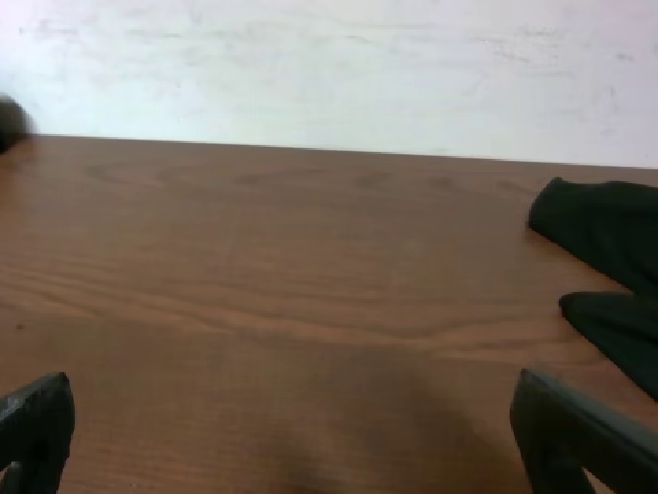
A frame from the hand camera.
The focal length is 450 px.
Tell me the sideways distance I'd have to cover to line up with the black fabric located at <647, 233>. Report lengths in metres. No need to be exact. 0.32 to the right
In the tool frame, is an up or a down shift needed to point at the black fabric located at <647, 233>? down
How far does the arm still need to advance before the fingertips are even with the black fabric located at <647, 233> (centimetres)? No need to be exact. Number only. 29
